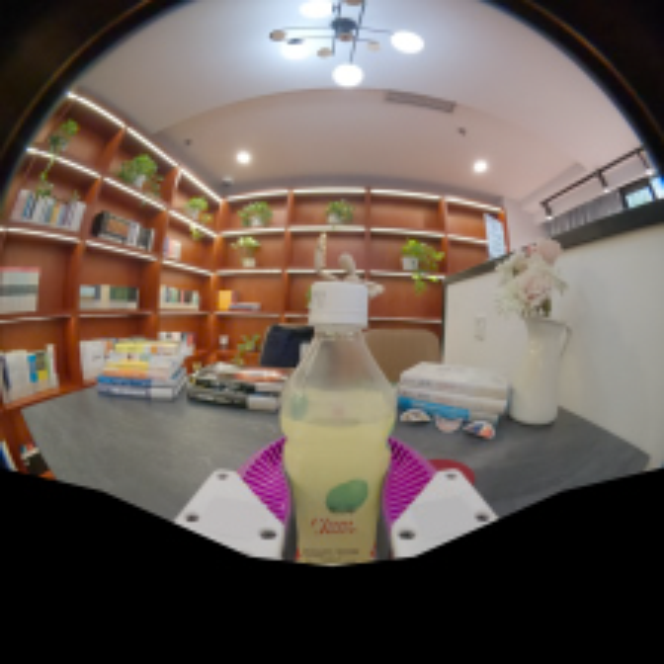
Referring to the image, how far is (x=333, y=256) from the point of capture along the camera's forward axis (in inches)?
99.78

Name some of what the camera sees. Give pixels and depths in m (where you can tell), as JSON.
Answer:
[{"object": "clear plastic bottle", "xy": [339, 440]}, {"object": "grey table", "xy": [149, 446], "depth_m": 0.281}, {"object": "white pack", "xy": [455, 392], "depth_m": 0.460}]

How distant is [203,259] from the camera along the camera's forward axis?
101.55 inches

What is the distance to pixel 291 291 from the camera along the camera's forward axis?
2.601m

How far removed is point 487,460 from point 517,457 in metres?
0.053

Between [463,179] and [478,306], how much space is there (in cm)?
191.1

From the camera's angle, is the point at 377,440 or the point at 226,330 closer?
the point at 377,440

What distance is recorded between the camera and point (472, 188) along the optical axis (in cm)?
217.1

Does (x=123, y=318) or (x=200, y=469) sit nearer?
(x=200, y=469)

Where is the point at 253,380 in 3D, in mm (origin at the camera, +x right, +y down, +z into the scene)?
(-178, 111, 549)

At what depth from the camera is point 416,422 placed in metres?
0.457

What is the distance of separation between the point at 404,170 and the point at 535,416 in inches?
97.68

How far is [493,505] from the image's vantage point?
190 millimetres

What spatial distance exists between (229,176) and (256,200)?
16.92 inches

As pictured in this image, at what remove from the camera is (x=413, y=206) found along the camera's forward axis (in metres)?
2.451

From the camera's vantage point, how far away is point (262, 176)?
2.323 metres

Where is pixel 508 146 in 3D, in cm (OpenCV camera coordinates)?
(144.0, -151.5, 129.3)

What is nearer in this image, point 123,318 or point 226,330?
point 123,318
